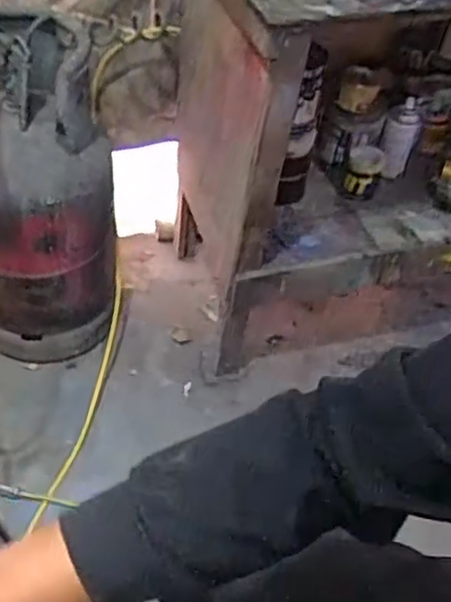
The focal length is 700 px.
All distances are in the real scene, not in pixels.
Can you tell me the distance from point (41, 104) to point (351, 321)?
766 mm

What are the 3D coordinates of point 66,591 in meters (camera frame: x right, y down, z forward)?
(-0.087, 0.158, 0.372)

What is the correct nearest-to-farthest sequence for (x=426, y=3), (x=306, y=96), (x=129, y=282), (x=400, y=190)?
(x=426, y=3) → (x=306, y=96) → (x=400, y=190) → (x=129, y=282)

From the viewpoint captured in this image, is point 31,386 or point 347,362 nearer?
point 31,386

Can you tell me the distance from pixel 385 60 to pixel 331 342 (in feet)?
1.881

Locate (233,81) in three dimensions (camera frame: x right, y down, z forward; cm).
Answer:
(1.2, -36.1, 117.0)

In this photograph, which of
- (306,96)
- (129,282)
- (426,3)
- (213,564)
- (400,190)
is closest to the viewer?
(213,564)

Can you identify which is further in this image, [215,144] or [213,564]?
[215,144]

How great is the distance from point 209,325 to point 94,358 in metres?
0.278

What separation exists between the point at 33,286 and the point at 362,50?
71.7 cm

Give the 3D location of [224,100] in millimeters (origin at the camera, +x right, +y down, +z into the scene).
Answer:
(-4, -351, 1242)

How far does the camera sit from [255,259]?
1.233 meters

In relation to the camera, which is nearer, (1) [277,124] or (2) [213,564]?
(2) [213,564]

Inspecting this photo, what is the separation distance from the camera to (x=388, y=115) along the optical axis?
1364mm

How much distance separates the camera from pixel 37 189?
1.081 meters

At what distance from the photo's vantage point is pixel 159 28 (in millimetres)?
1317

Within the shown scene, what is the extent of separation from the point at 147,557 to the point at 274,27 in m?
0.721

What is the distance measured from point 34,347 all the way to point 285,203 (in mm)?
563

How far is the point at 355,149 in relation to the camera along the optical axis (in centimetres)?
140.2

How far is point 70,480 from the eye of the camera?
121.7cm

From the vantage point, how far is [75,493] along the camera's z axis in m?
1.210

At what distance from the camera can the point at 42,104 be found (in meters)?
1.155

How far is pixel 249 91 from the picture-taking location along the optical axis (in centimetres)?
114.6
